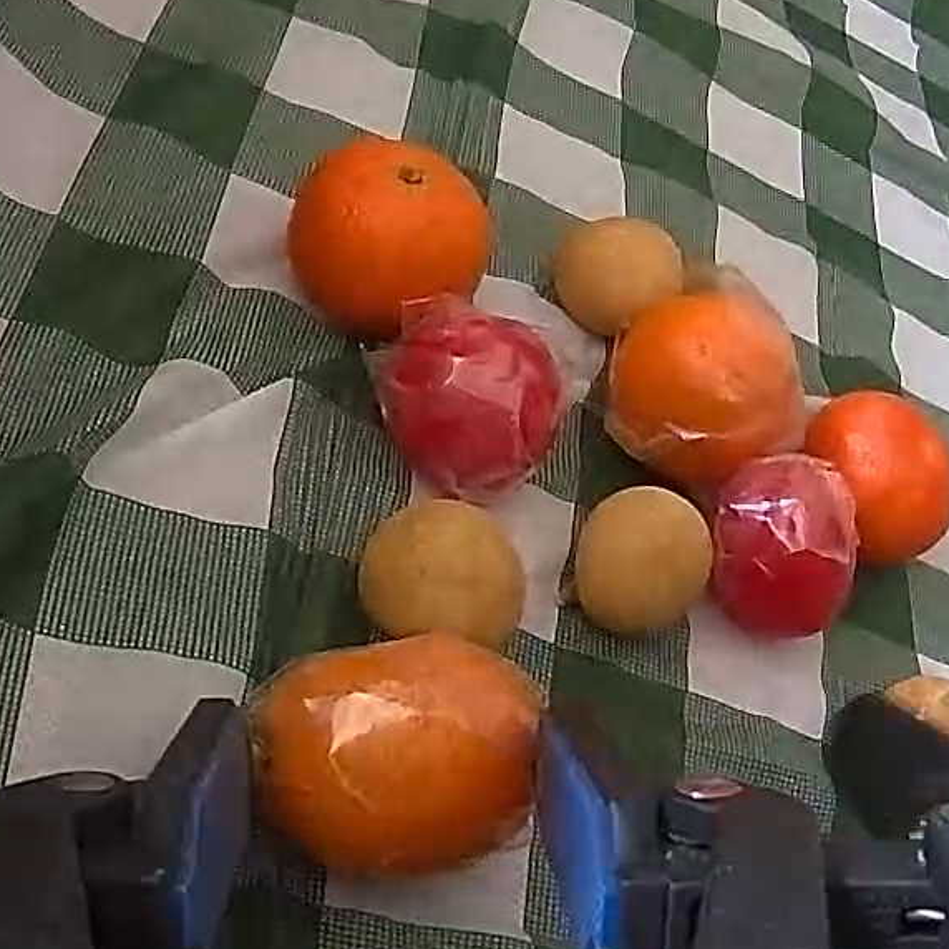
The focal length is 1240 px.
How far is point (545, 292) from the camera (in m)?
0.261
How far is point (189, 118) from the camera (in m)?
0.249
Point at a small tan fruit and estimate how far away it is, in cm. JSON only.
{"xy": [641, 566], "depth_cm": 21.1}
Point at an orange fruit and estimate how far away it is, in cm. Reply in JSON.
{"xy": [392, 221], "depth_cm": 21.8}
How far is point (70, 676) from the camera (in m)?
0.172
